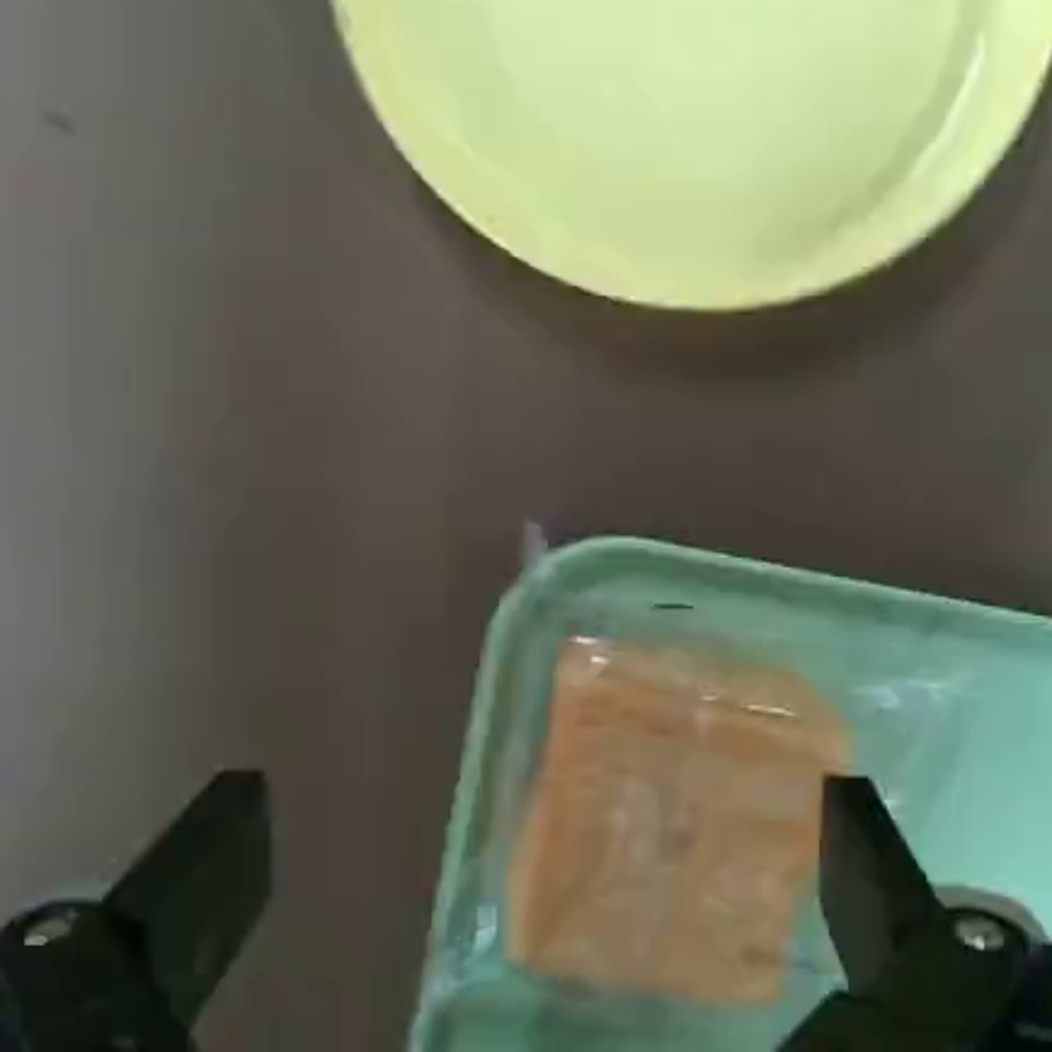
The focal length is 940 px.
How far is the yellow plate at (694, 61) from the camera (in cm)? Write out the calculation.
Physical span ≈ 16.8 cm
Opposite edges: (369, 100), (1036, 100)
Span in pixels = 1036 − 369 = 667 px
Depth = focal length × physical span / span in pixels = 940 × 16.8 / 667 = 23.7 cm
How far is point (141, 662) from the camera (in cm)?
25.9
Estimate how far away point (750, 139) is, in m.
0.25
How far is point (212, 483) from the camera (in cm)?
25.6
